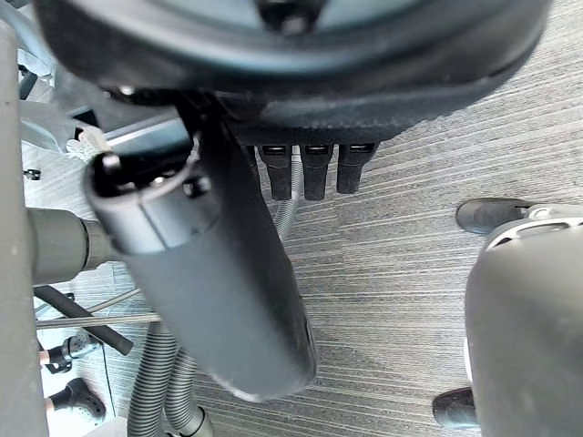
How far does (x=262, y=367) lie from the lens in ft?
0.248

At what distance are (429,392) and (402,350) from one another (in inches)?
3.83

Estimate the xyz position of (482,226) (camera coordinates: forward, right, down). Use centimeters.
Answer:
(51.1, 34.4, 0.9)

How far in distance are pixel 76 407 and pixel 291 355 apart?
150.3 cm

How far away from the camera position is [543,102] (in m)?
0.490

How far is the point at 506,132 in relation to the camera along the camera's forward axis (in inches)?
20.33

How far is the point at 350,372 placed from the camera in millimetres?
664

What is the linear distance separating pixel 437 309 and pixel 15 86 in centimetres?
69.1

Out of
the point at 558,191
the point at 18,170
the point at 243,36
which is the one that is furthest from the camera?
the point at 558,191

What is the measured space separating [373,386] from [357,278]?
0.825ft

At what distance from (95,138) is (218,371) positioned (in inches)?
43.79

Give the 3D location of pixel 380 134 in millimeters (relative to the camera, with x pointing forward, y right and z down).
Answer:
(93, 28, -29)

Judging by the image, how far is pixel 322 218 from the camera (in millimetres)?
689

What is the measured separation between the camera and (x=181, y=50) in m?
0.043

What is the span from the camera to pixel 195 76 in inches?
1.84

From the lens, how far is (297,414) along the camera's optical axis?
728 mm

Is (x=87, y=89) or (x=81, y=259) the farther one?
(x=81, y=259)

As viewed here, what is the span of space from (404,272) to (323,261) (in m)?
0.189

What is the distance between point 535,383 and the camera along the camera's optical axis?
0.145 meters

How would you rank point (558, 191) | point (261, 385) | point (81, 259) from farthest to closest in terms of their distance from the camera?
1. point (558, 191)
2. point (81, 259)
3. point (261, 385)

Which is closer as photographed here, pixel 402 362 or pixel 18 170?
pixel 18 170

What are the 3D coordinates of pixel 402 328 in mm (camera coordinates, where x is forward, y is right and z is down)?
(610, 233, 235)
